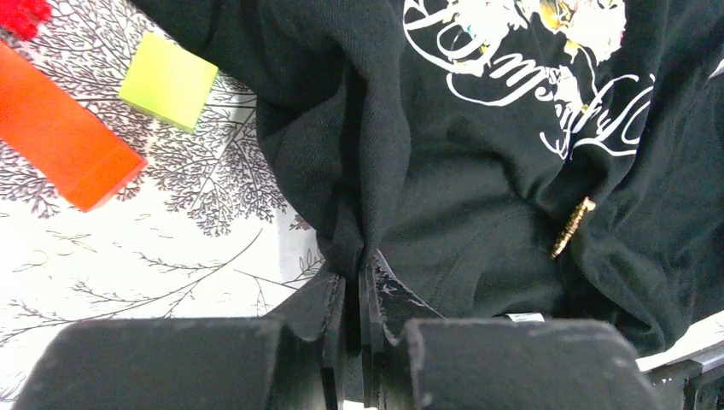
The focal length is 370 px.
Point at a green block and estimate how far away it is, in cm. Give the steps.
Location: (167, 79)
Endpoints: (153, 116), (183, 49)
Size in the image = sqrt((183 - 153)^2 + (116 - 49)^2) = 73 px
Real size: about 2.6 cm
Depth = focal length * real size / size in the image = 370 * 2.6 / 73 = 13.2 cm
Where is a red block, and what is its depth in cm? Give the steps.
Location: (60, 137)
Endpoints: (25, 157), (75, 100)
Size in the image = sqrt((75 - 25)^2 + (157 - 100)^2) = 76 px
Real size: about 2.5 cm
Depth = focal length * real size / size in the image = 370 * 2.5 / 76 = 12.2 cm
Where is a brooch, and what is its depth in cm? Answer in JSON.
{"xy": [572, 227], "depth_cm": 24.7}
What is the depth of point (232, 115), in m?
0.16
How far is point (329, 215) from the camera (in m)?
0.15
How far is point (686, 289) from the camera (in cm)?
33.1
